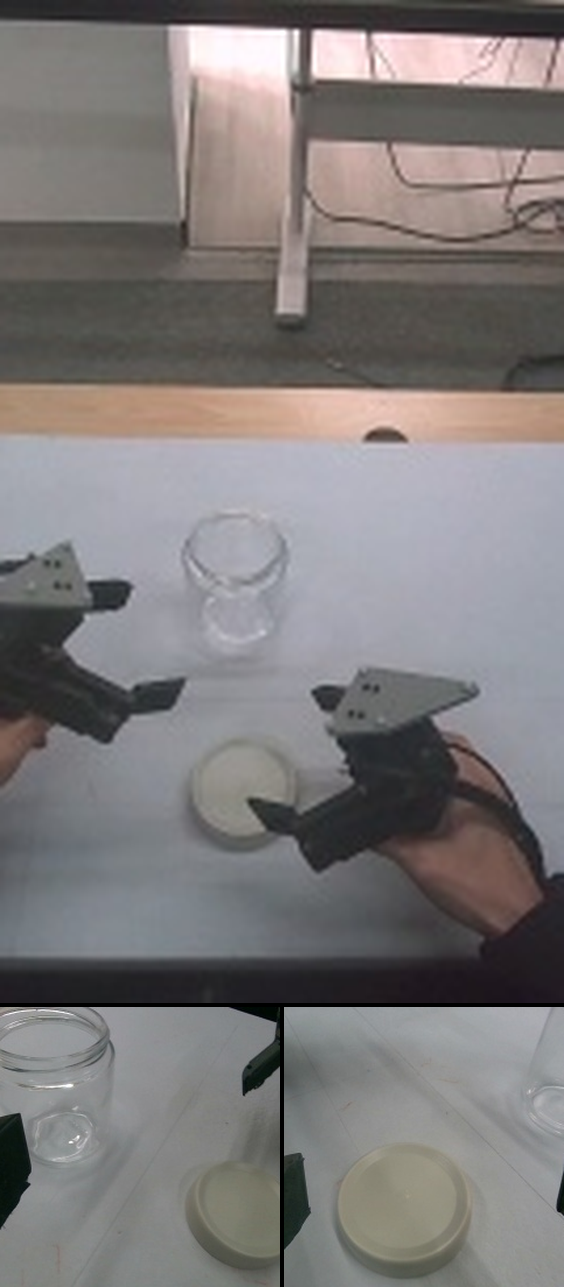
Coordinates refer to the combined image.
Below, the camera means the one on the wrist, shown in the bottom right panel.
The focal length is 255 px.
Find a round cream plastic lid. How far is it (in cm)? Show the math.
Position in the image: (404, 1209)
Opposite edges: (337, 1210), (471, 1210)
Apparent size = 471 - 337 = 134 px
Physical size ~ 7.9 cm
Depth = focal length * physical size / apparent size = 255 * 7.9 / 134 = 15.0 cm
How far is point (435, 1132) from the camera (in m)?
0.212
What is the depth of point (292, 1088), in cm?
25.5
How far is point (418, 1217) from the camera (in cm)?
14.7
